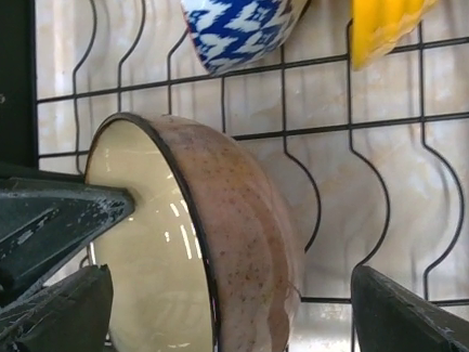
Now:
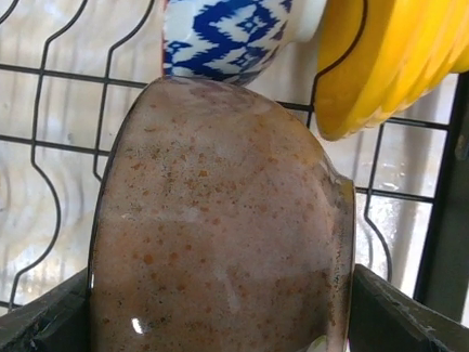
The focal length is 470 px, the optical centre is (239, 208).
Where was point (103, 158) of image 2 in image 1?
hidden
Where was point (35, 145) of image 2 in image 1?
hidden
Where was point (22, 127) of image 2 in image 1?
hidden
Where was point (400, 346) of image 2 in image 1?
on the gripper
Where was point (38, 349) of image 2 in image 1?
on the gripper
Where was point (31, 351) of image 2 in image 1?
on the gripper
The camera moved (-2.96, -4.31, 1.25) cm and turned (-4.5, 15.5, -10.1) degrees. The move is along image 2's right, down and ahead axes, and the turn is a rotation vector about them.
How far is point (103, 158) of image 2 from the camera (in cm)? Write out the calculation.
Same point in image 1: hidden, so can't triangulate
Depth ≈ 26.9 cm
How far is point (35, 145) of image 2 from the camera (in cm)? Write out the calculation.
Same point in image 1: hidden, so can't triangulate
Depth ≈ 27.1 cm
